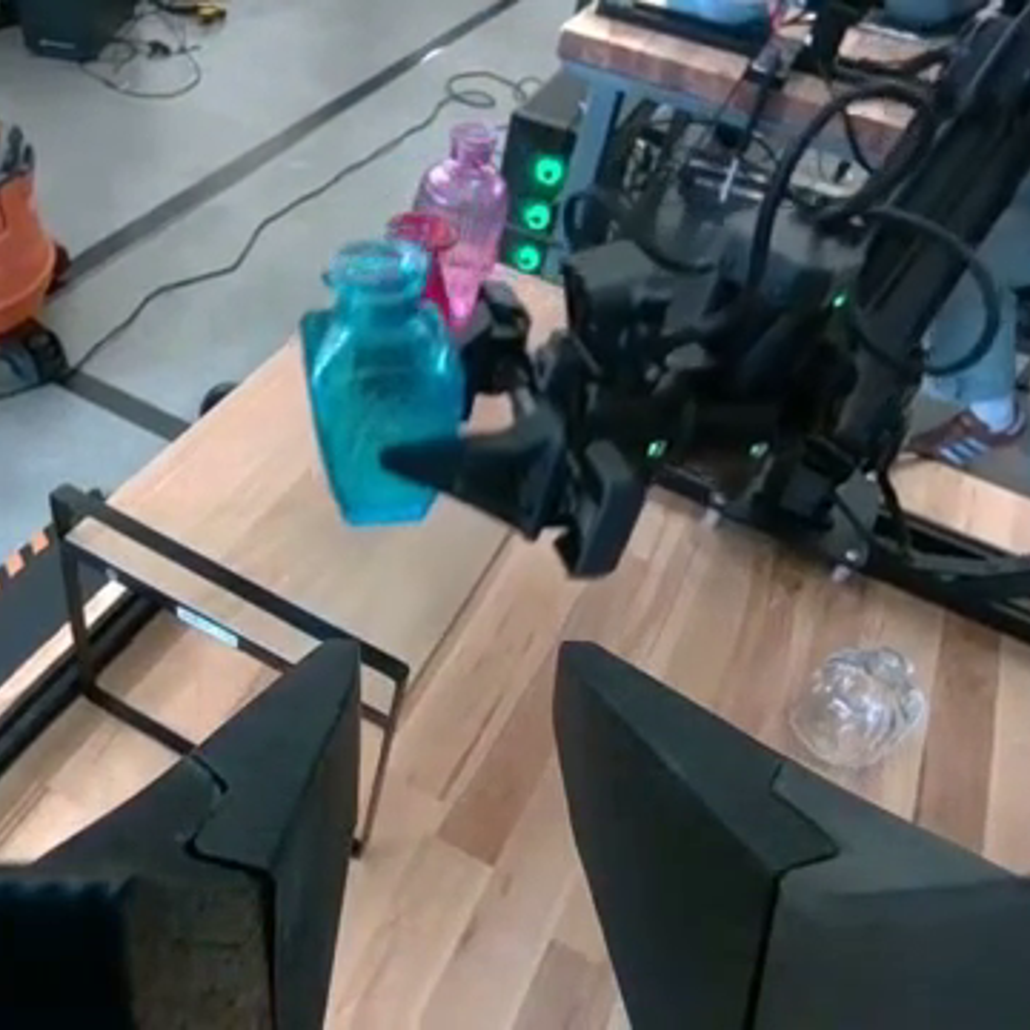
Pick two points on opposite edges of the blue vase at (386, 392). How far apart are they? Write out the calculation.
True span ≈ 13.0 cm
Edge pixels: (366, 245), (405, 523)
Apparent span = √((405 - 366)² + (523 - 245)²) = 281 px
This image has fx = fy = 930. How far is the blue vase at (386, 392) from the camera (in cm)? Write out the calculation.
Depth = focal length · true span / apparent span = 930 · 13.0 / 281 = 43.0 cm
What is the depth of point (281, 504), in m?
0.520
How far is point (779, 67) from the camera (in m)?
1.468
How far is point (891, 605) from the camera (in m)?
0.725
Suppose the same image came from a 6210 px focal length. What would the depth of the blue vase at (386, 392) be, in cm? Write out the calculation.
Depth = focal length · true span / apparent span = 6210 · 13.0 / 281 = 287.3 cm
